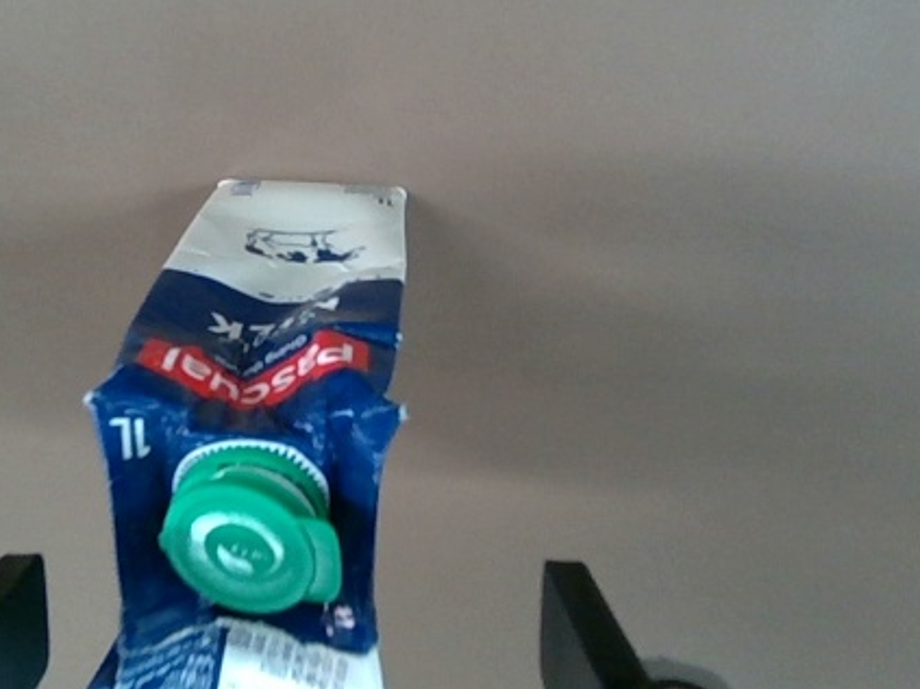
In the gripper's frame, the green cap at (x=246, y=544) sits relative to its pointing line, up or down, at 1 cm up.
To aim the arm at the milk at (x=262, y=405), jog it 1 cm to the left and 3 cm up.
